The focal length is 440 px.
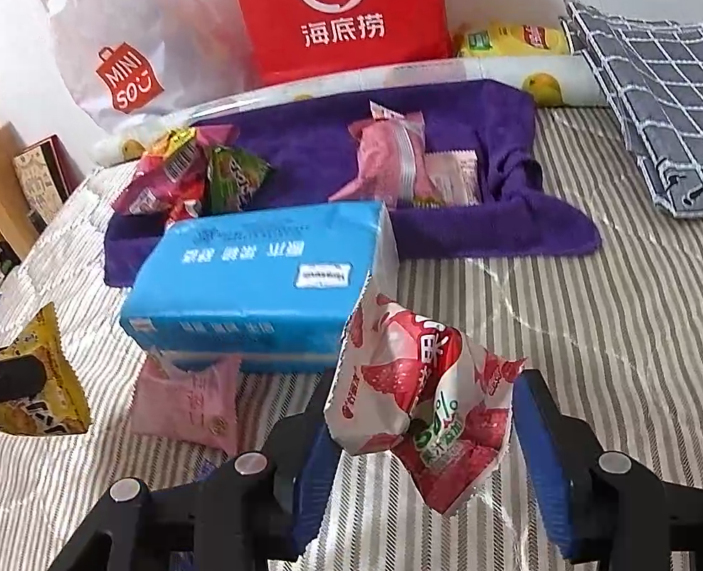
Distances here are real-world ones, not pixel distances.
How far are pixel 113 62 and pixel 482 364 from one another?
56.9 cm

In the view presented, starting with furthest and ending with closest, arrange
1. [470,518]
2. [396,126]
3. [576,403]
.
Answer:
[396,126] > [576,403] > [470,518]

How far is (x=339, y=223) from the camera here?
23.9cm

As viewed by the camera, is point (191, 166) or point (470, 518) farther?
point (191, 166)

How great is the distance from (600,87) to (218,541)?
0.453 meters

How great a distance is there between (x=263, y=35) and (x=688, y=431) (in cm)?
53.9

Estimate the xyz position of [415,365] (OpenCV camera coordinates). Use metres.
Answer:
(0.016, 0.021, 0.112)

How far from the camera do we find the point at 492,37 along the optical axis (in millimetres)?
435

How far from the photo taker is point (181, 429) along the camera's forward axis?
0.226 meters

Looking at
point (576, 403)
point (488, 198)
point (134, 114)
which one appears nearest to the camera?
point (576, 403)

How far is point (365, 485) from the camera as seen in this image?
196 mm

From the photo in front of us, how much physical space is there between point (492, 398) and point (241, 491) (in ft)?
0.224

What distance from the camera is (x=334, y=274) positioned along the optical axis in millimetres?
214

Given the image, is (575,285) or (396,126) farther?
(396,126)

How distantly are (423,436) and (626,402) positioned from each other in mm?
144

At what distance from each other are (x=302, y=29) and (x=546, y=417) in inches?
18.93

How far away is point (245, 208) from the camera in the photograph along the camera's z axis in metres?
0.370

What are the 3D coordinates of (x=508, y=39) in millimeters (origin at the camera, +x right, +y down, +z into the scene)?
(174, -291, 432)

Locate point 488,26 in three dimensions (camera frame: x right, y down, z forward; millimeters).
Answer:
(158, -323, 456)

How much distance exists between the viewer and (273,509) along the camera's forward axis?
0.243 feet

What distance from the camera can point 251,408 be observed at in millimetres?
241

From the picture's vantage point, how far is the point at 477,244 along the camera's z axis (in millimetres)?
271

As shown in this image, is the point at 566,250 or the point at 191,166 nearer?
the point at 566,250
